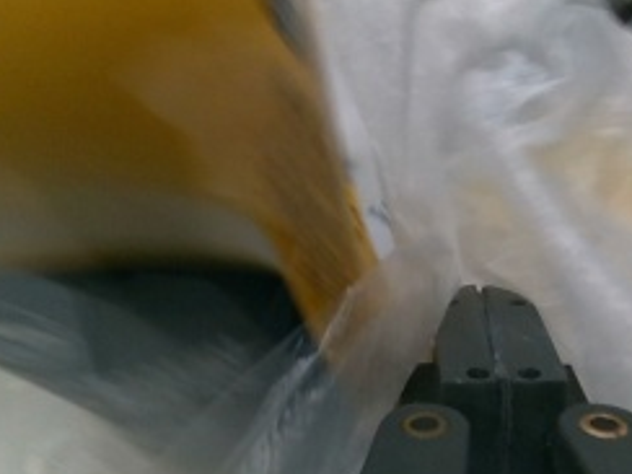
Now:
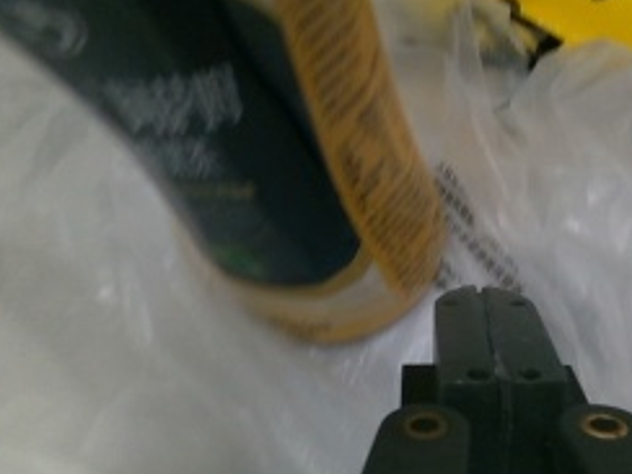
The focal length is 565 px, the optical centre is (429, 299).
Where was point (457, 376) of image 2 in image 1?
on the gripper
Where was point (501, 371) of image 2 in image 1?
on the gripper
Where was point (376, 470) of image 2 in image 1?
on the gripper
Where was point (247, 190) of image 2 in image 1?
moved
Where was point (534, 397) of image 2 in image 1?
on the gripper
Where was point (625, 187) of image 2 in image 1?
out of view
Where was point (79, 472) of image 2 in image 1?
out of view
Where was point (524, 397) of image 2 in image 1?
on the gripper
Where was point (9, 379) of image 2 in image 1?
out of view
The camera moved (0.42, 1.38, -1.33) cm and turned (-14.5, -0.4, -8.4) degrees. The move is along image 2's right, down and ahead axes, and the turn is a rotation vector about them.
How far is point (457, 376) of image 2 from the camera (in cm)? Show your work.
Match in image 1: it moves with the camera, so can't triangulate
Depth by eye ≈ 8.1 cm
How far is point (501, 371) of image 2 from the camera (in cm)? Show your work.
Match in image 1: it moves with the camera, so can't triangulate
Depth by eye ≈ 8.2 cm
